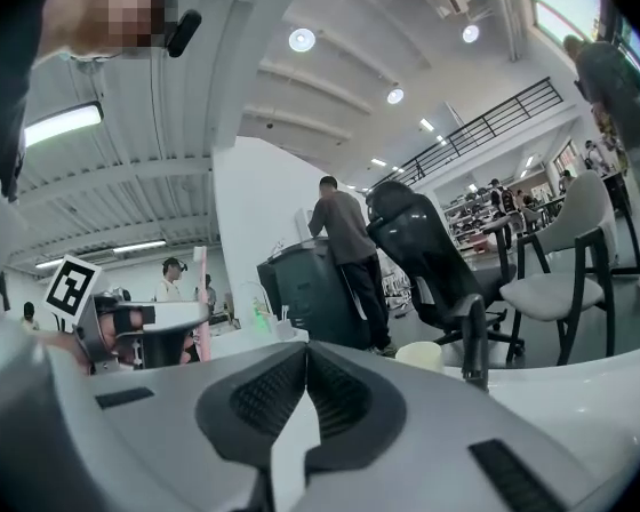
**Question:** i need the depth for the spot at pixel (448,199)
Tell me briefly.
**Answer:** I'd estimate 5.15 m.

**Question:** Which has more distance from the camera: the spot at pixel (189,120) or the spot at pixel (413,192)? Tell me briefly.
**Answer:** The spot at pixel (189,120).

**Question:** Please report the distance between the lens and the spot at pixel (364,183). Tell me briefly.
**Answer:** Its depth is about 7.32 m.

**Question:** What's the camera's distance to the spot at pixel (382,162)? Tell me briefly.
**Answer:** I'd say 6.40 m.

